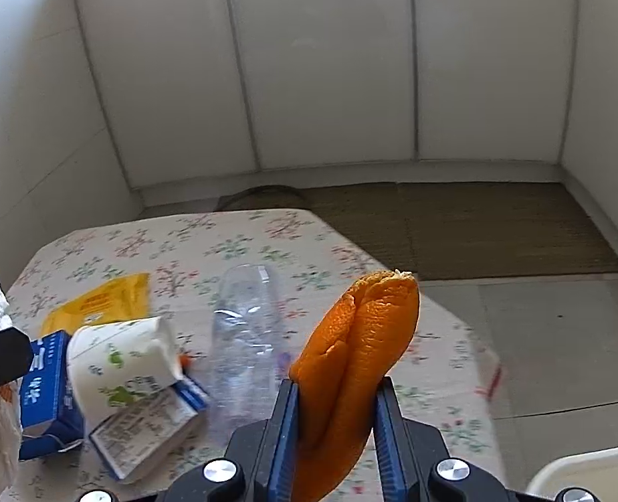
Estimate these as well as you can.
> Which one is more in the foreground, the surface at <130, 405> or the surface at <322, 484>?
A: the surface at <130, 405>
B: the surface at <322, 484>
B
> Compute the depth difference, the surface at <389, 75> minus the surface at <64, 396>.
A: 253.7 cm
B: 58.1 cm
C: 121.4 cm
B
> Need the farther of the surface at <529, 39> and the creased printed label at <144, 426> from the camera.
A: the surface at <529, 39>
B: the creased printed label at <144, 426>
A
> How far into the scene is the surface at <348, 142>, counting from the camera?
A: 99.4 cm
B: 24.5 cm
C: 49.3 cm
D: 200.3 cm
A
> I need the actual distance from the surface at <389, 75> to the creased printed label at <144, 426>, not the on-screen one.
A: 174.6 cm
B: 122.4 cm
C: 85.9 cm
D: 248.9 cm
C
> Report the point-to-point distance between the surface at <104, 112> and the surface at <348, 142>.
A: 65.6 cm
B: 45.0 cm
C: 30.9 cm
A
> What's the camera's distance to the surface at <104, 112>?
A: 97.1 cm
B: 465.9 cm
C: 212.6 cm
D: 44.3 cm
A
